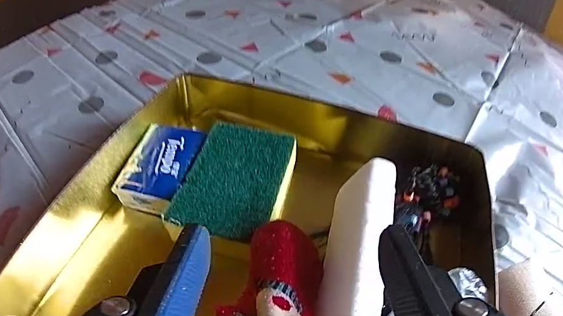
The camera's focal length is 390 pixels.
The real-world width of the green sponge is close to 3 in.
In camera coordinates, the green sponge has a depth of 11 in.
